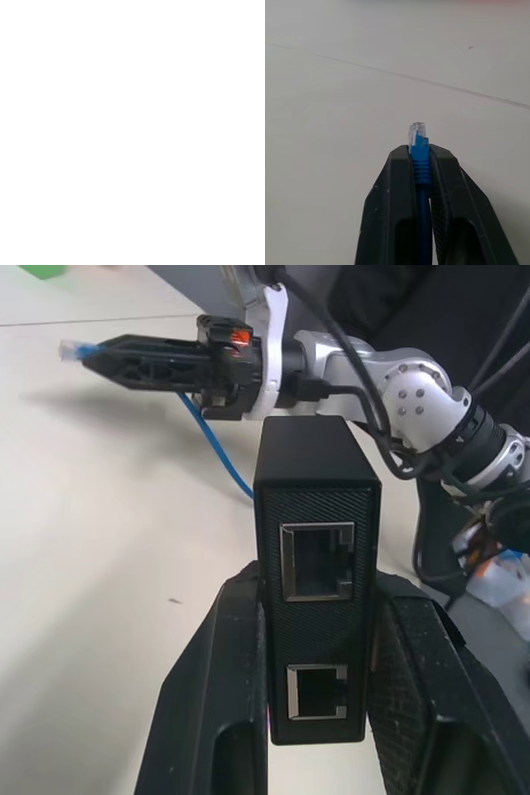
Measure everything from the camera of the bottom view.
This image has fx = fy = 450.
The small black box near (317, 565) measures 2.0 cm across.
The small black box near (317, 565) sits 7.9 cm from the camera.
